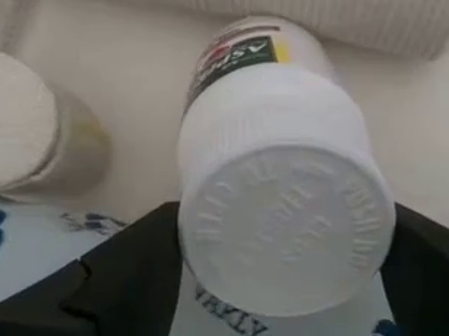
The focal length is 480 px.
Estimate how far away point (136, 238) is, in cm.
8.7
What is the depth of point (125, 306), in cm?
7.1
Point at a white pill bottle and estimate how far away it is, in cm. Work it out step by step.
Position in the image: (285, 222)
Opposite edges: (180, 169), (376, 165)
Size in pixels = sqrt((376 - 180)^2 + (169 - 165)^2) = 196 px
Physical size ≈ 3.9 cm
Depth = focal length * physical size / size in pixels = 480 * 3.9 / 196 = 9.6 cm
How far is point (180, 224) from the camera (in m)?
0.094
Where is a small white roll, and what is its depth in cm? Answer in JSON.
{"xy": [10, 139], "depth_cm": 14.8}
